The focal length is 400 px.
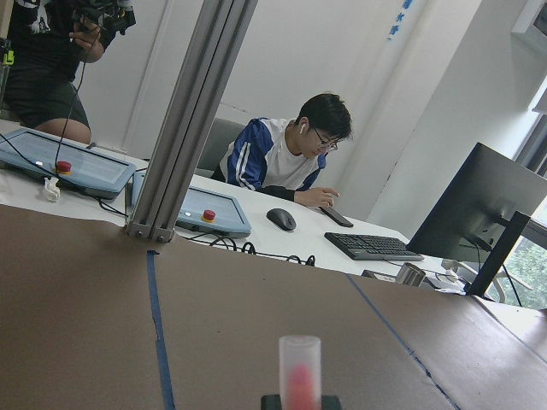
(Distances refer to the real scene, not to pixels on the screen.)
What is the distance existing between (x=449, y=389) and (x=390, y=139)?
197.3 centimetres

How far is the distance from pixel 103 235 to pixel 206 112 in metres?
0.231

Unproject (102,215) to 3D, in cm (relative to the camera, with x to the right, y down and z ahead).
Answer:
(-36.3, 1.8, 84.0)

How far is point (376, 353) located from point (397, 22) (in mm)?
2427

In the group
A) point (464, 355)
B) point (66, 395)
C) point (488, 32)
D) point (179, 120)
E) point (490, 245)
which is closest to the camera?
point (66, 395)

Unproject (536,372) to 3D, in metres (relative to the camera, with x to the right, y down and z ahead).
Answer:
(0.495, 0.313, 0.745)

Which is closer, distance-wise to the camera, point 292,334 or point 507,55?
point 292,334

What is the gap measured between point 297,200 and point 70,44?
3.152ft

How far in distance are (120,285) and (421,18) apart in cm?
244.9

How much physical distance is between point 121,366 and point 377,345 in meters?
0.382

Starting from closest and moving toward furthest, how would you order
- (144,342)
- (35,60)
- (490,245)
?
(144,342) < (490,245) < (35,60)

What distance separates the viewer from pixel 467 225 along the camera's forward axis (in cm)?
108.8

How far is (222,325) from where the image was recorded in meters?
0.496

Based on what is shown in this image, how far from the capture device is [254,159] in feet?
5.182

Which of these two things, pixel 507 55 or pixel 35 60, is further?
pixel 507 55

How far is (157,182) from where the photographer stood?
56.6 centimetres

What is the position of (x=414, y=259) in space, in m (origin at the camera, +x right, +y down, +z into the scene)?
(0.512, 0.189, 1.445)

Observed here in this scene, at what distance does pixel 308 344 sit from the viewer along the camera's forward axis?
0.523 ft

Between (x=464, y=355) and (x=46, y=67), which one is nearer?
(x=464, y=355)

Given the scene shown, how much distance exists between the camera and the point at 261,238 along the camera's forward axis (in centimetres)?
107.0

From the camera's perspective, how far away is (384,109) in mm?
2454

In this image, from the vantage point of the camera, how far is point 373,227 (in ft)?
5.474

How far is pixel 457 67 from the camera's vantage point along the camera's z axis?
2.181 metres
